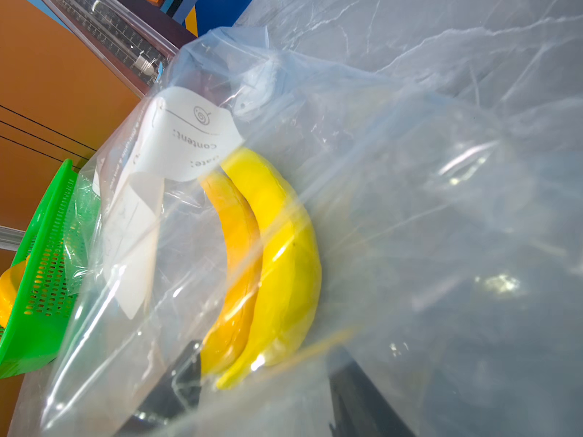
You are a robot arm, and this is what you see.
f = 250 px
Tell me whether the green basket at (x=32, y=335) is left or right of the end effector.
It's left for the green basket at (x=32, y=335).
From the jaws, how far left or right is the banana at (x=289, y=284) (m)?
I'd say 0.013m to the right.
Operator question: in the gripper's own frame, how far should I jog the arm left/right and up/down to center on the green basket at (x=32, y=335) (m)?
Move the gripper 0.340m to the left and 0.221m down.
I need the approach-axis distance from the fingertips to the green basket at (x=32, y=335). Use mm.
That'd be 180mm.
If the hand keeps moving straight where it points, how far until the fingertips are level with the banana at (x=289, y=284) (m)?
0.038m ahead.
